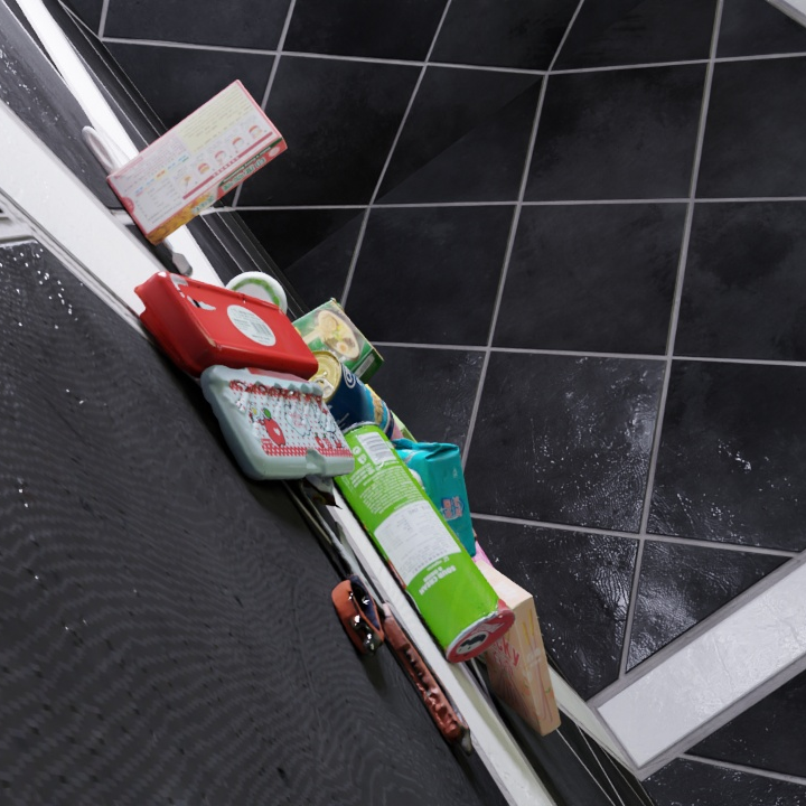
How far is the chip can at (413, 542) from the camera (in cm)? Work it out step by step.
Edge pixels: (343, 434), (492, 645)
Physical size parallel to the image plane ≈ 24.0 cm
Size in pixels = √((492 - 343)² + (645 - 434)²) = 258 px
Focal length ≈ 1030 px
Depth = focal length · physical size / size in pixels = 1030 · 24.0 / 258 = 95.8 cm
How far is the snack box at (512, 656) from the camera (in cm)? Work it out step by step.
Edge pixels: (493, 567), (530, 727)
Physical size parallel to the image plane ≈ 15.7 cm
Size in pixels = √((530 - 493)² + (727 - 567)²) = 164 px
Depth = focal length · physical size / size in pixels = 1030 · 15.7 / 164 = 98.6 cm
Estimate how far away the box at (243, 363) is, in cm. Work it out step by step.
Edge pixels: (166, 272), (306, 478)
Physical size parallel to the image plane ≈ 17.7 cm
Size in pixels = √((306 - 166)² + (478 - 272)²) = 249 px
Depth = focal length · physical size / size in pixels = 1030 · 17.7 / 249 = 73.2 cm
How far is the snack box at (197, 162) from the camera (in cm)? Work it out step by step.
Edge pixels: (128, 214), (264, 112)
Physical size parallel to the image plane ≈ 15.9 cm
Size in pixels = √((264 - 128)² + (214 - 112)²) = 170 px
Depth = focal length · physical size / size in pixels = 1030 · 15.9 / 170 = 96.3 cm
